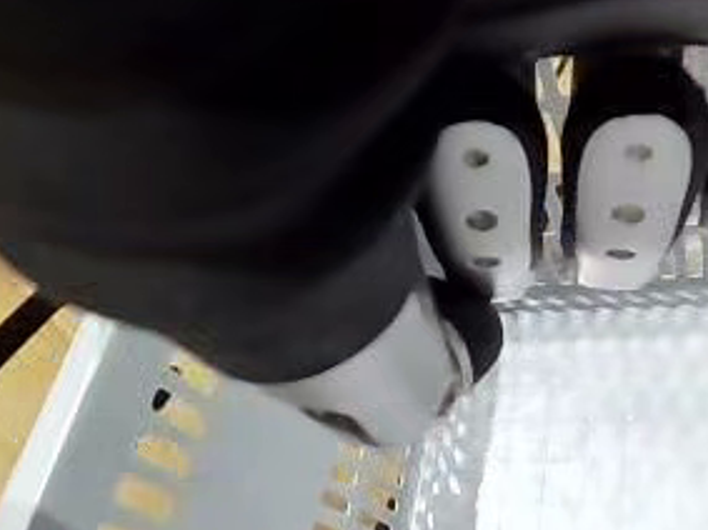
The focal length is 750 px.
Question: Estimate the camera's range to point 303,213. I need it in millimeters.
Answer: about 67 millimeters

Question: Is the camera more than 500 millimeters away from point 26,513? Reply YES or NO.
Answer: NO

Question: How far from the camera would you say point 621,263 is? I need it in millimeters.
Answer: about 98 millimeters

Question: What distance is point 354,488 from the camera at? I need it in millimeters.
Answer: about 335 millimeters

Question: Estimate how far from the lens point 374,251 is. I need it in millimeters.
Answer: about 76 millimeters

Question: I'd like to know the distance between point 374,251 and point 421,488. I need it in millimeters.
Answer: about 321 millimeters

Question: Report the depth value at point 421,488. I need it in millimeters.
Answer: about 374 millimeters

